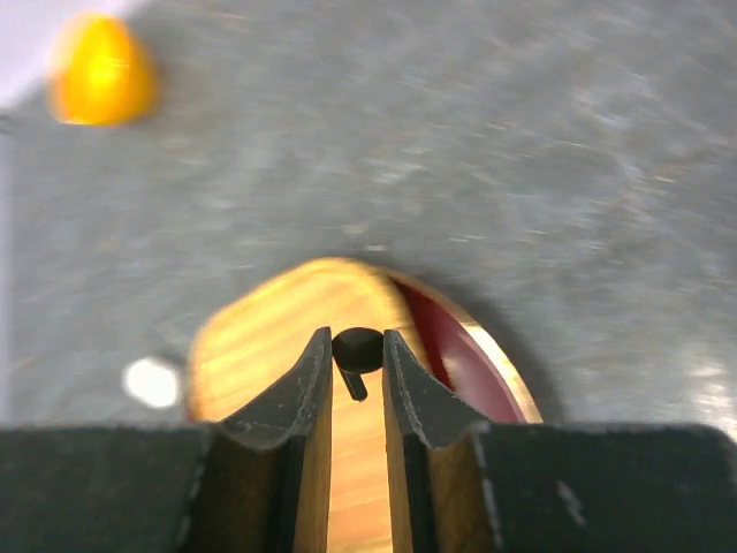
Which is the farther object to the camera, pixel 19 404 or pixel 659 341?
pixel 19 404

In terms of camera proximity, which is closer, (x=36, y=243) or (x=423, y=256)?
(x=423, y=256)

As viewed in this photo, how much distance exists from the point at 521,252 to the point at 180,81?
15.38 inches

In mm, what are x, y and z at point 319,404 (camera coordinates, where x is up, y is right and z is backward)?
(-25, -9, -87)

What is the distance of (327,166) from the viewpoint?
35.9 cm

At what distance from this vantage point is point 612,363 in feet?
0.821

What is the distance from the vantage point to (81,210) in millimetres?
542

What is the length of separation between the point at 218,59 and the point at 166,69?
0.268 ft

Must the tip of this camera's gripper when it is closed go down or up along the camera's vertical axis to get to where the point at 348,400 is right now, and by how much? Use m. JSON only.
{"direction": "down", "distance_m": 0.066}

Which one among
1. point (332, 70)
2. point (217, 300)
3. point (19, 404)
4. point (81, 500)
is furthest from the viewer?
point (19, 404)

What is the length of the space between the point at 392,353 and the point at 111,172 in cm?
51.7

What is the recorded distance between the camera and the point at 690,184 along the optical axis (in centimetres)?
23.7

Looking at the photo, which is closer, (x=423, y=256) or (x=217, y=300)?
(x=423, y=256)

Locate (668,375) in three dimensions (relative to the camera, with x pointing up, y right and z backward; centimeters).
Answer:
(-5.2, 16.1, -23.7)

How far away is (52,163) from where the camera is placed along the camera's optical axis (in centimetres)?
58.7

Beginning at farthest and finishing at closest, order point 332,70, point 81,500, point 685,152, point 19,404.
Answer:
1. point 19,404
2. point 332,70
3. point 685,152
4. point 81,500

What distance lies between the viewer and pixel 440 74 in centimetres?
31.5

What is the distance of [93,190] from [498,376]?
20.09 inches

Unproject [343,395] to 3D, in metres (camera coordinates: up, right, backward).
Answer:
(-0.084, -0.016, -0.320)

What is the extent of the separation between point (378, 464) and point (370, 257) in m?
0.144

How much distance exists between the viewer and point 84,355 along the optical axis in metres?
0.518

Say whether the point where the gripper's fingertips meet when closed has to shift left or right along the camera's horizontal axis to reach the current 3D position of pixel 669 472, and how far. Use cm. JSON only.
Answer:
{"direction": "right", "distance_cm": 2.3}

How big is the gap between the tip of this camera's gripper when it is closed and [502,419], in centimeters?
15.8

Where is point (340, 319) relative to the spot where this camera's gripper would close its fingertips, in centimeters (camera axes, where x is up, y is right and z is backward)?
(-0.9, -1.6, -16.6)

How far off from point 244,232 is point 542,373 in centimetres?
27.0

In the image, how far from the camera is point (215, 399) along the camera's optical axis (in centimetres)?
36.4

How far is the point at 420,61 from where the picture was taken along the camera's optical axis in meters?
0.323
